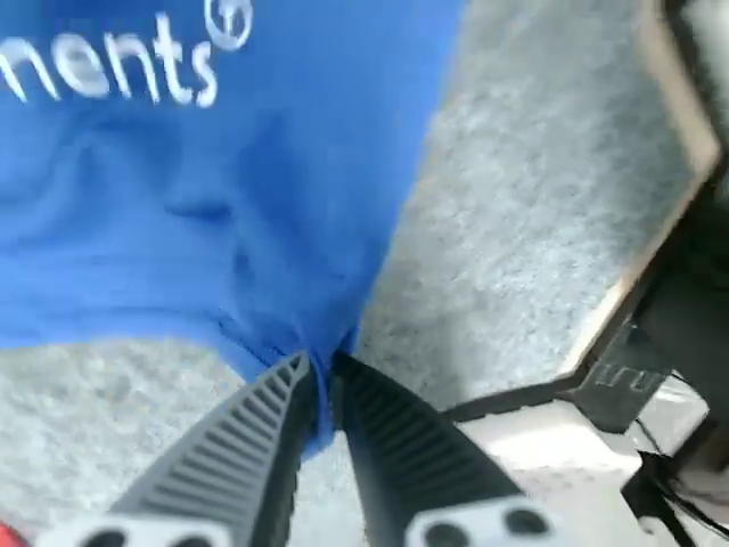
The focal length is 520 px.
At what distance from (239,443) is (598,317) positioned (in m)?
0.150

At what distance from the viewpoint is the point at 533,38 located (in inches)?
5.26

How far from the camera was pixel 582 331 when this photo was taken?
0.196m

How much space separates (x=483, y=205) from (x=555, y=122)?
3.1 cm

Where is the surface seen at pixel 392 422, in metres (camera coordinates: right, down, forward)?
(0.007, 0.029, 0.101)

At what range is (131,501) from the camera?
3.17 inches

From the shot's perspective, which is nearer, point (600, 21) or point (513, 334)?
point (600, 21)

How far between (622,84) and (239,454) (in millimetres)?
136

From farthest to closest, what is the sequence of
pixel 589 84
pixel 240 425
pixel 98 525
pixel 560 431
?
1. pixel 560 431
2. pixel 589 84
3. pixel 240 425
4. pixel 98 525

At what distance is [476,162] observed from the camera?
154 millimetres

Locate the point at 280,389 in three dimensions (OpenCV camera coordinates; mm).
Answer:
(-16, 25, 112)

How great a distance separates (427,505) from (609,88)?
123mm

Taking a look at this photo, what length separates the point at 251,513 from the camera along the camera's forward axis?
0.259ft

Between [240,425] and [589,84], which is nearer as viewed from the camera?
[240,425]

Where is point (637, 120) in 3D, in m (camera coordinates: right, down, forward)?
(0.082, -0.044, 0.150)

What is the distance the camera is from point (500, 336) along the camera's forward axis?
19.7 cm

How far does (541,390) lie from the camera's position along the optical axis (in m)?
0.213

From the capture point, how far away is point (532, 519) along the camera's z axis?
7.4cm

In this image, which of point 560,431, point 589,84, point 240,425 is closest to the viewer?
point 240,425

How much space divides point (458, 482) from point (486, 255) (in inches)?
4.01

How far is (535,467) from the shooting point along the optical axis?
0.204 meters

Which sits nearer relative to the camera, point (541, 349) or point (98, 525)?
point (98, 525)

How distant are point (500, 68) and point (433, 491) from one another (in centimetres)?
10.8
